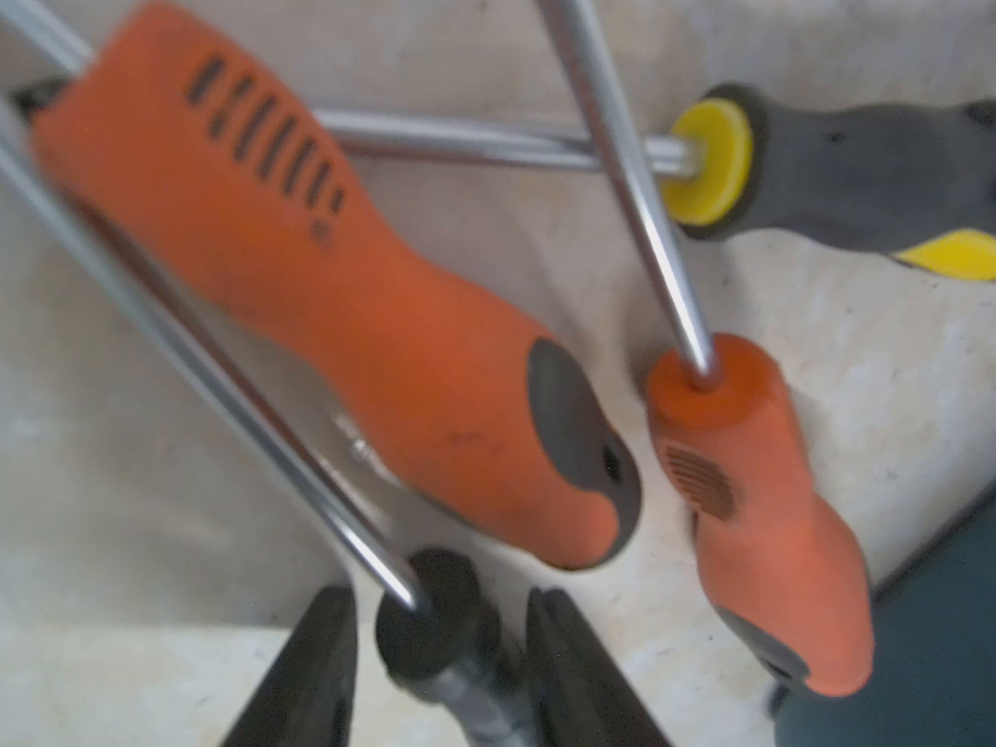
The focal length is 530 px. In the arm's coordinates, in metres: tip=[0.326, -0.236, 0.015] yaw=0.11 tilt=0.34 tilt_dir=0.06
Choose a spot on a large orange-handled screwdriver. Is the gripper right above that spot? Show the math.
Large orange-handled screwdriver: at (780, 553)
Where the gripper would land: (423, 599)
Error right in the picture ≈ 0.056 m
Error up in the picture ≈ 0.013 m
Picture right, in the arm's axes = (cos(yaw), sin(yaw)) = (cos(0.11), sin(0.11)) = (0.994, 0.110)
Picture up, in the arm's axes = (-sin(yaw), cos(yaw)) = (-0.110, 0.994)
Move = error right × picture right + error up × picture up = 0.056 × (0.994, 0.110) + 0.013 × (-0.110, 0.994) = (0.054, 0.019) m
Target = tip + move = (0.326, -0.236) + (0.054, 0.019) = (0.380, -0.217) m
Length of the move = √(0.054² + 0.019²) = 0.057 m
Lined up (within 0.02 m)? 0.057 ≥ 0.02, so no
